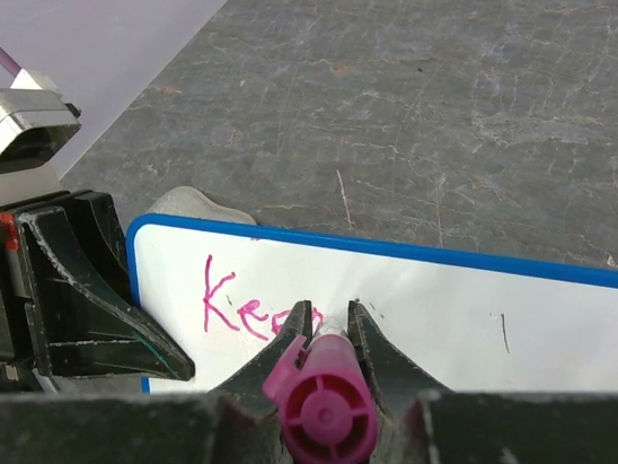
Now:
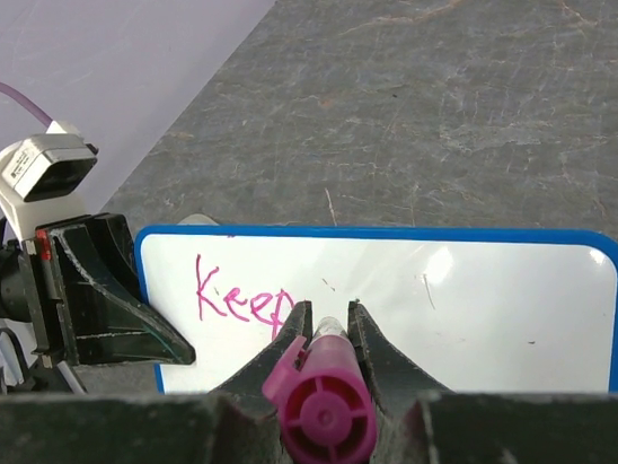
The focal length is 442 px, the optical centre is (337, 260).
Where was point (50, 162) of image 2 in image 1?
[20, 128]
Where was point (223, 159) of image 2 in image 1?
[217, 124]
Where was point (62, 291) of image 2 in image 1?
[33, 290]
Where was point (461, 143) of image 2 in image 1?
[497, 134]
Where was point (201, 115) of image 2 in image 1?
[191, 69]
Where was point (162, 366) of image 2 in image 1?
[153, 380]
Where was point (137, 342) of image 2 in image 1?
[124, 352]
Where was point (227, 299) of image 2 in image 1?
[242, 312]
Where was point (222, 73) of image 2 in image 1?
[217, 22]
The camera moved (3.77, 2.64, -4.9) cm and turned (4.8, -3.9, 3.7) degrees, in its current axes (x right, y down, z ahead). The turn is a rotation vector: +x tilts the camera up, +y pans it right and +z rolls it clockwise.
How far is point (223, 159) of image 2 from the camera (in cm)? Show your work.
Match in image 1: (217, 124)
Lens distortion: small
Without the rotation = (217, 124) rotated by (-4.8, 3.9, -3.7) degrees = (244, 172)
Parallax in x = 244 - 223 = 21 px
Pixels from centre = 244 - 337 = -93 px
Depth = (focal length × move right - pixels from centre × move ahead) / parallax = (442 × 3.77 - (-93) × (-4.9)) / 21 = (1666.34 - 455.7) / 21 = 1210.64 / 21 = 57.6 cm
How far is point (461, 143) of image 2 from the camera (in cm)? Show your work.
Match in image 1: (497, 134)
Lens distortion: small
Without the rotation = (497, 134) rotated by (-4.8, 3.9, -3.7) degrees = (521, 159)
Parallax in x = 521 - 461 = 60 px
Pixels from centre = 521 - 337 = 184 px
Depth = (focal length × move right - pixels from centre × move ahead) / parallax = (442 × 3.77 - 184 × (-4.9)) / 60 = (1666.34 - (-901.6)) / 60 = 2567.94 / 60 = 42.8 cm
